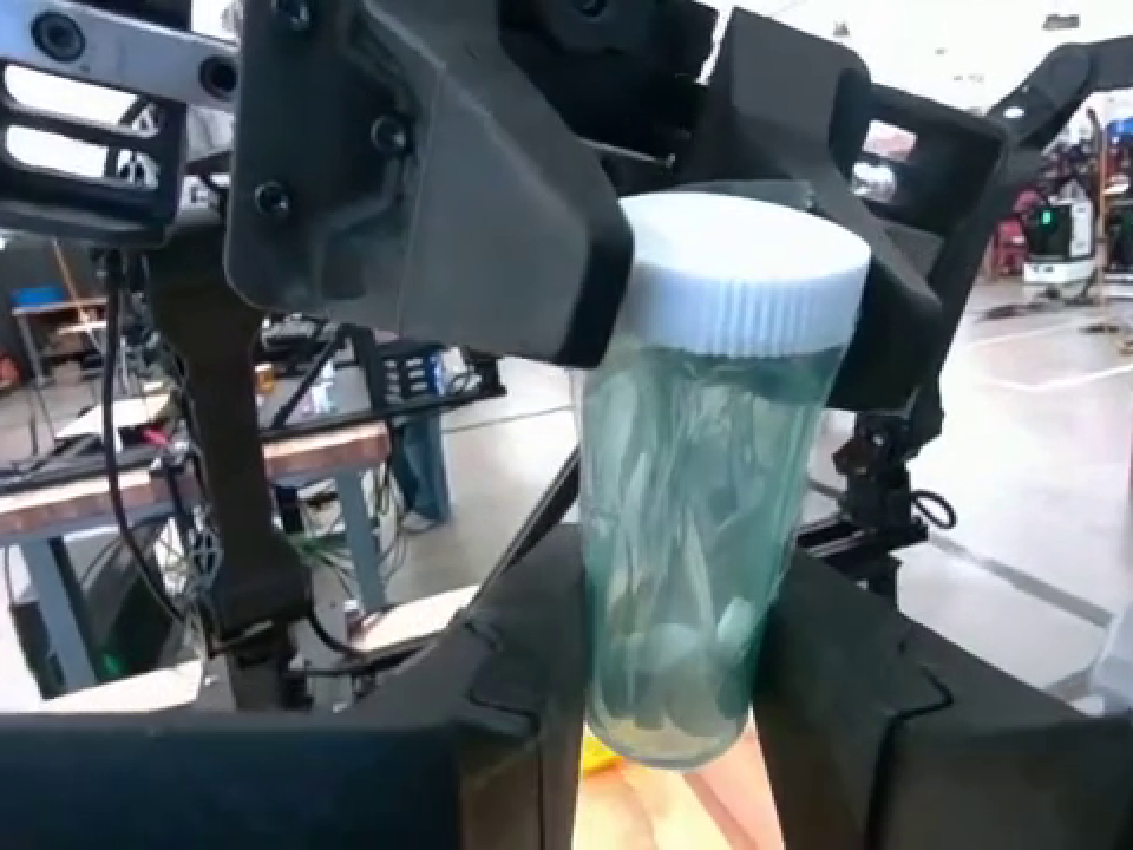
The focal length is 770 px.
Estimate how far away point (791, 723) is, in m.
0.08
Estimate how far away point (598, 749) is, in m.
0.54
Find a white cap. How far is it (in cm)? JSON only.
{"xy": [747, 284], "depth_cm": 6.6}
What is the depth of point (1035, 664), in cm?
185.5
